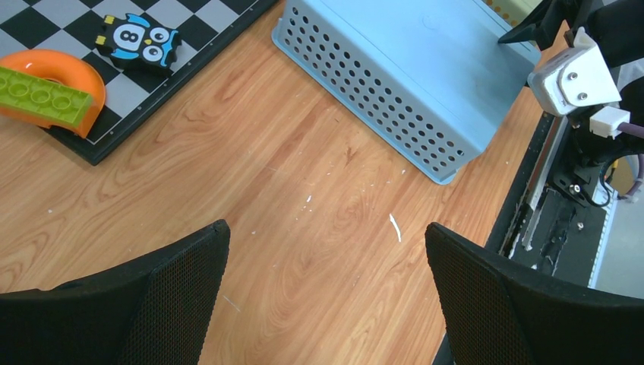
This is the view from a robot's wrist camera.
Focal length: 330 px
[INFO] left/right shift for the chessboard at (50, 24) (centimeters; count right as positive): -27.9
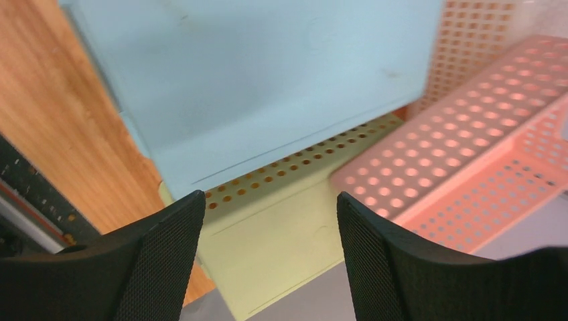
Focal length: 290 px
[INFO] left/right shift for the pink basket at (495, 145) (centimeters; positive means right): 17.9
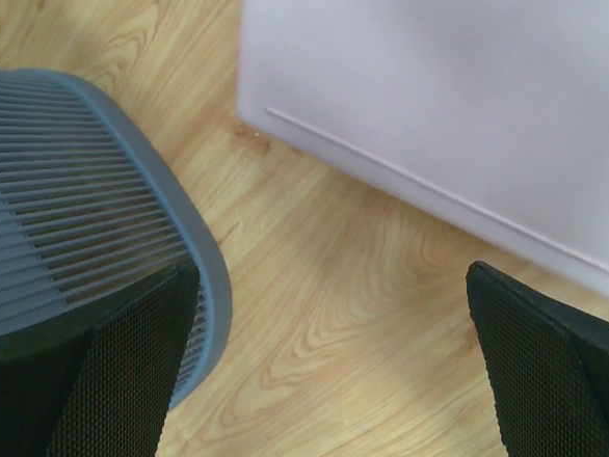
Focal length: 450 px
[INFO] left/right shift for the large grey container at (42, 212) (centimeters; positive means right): -12.8
